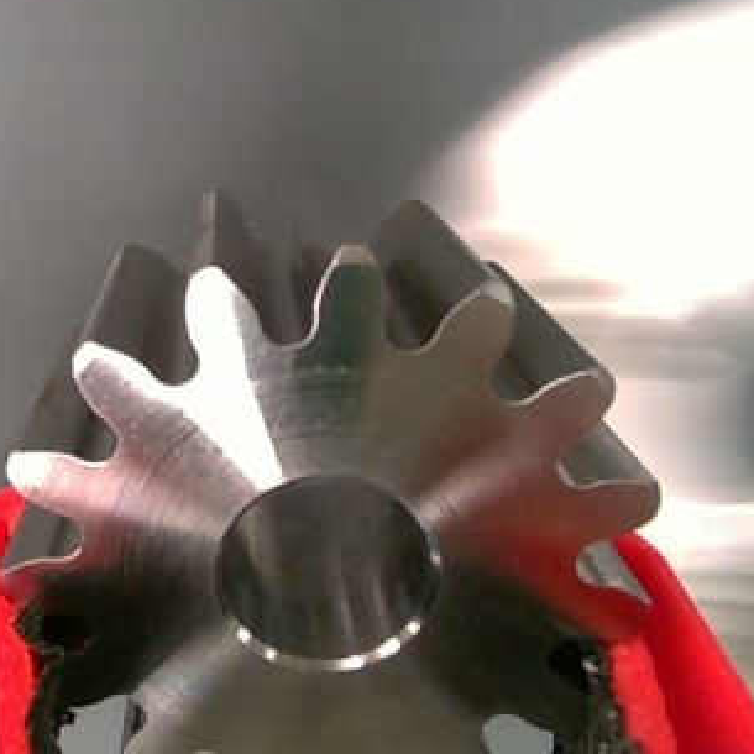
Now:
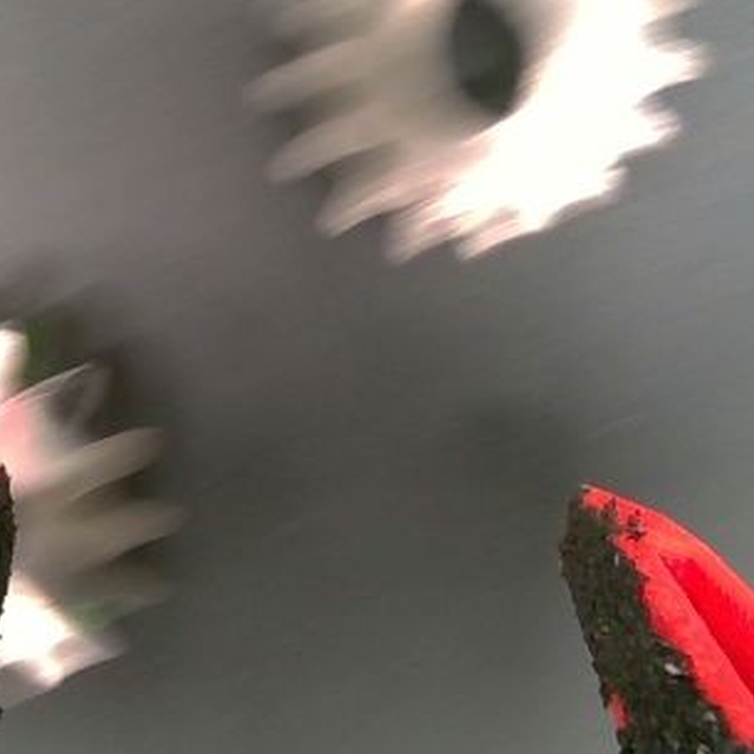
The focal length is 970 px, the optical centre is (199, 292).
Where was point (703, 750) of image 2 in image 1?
on the gripper
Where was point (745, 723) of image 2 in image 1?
on the gripper
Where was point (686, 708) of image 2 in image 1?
on the gripper
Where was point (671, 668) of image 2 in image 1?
on the gripper
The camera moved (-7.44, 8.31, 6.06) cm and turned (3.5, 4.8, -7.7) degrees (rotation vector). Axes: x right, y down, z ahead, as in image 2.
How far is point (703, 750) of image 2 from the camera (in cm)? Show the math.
In image 1: it moves with the camera, so can't triangulate
Estimated depth ≈ 7.0 cm
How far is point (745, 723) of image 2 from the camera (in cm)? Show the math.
In image 1: it moves with the camera, so can't triangulate
Estimated depth ≈ 6.7 cm
